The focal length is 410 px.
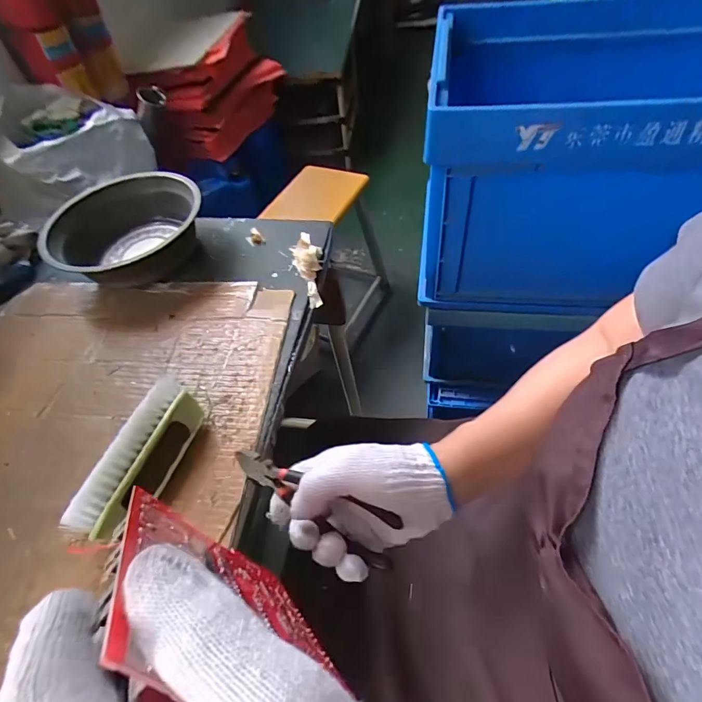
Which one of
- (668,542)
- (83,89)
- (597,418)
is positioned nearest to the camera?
(668,542)

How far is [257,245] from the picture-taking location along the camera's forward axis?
1.750ft

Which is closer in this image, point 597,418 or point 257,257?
point 597,418

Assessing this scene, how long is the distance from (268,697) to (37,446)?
1.305ft

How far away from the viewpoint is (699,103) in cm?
39.1

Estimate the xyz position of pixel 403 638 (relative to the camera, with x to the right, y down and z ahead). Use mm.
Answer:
(49, 270, 382)

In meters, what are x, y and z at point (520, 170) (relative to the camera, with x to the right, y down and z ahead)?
(0.196, -0.209, 0.471)

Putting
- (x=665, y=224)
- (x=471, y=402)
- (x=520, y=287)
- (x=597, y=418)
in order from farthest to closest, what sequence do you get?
(x=471, y=402) → (x=520, y=287) → (x=665, y=224) → (x=597, y=418)

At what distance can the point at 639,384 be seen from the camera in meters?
0.215

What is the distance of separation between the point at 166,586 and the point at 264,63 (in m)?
1.765

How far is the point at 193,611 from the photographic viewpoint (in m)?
0.114

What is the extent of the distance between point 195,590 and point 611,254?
63.7 centimetres

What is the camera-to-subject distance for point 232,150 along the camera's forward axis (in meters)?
1.505

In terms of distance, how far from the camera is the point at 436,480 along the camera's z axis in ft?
0.923

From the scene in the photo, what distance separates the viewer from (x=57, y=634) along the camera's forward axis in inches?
4.90

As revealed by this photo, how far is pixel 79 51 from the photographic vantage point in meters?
0.958

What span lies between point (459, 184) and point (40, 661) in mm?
526

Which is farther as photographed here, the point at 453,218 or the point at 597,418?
the point at 453,218

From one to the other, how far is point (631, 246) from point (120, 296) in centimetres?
66.2

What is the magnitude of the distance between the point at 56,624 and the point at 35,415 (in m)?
0.356

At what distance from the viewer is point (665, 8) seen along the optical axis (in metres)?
0.601

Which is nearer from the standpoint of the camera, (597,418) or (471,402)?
(597,418)

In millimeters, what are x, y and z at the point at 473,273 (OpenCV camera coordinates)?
(189, -119, 626)
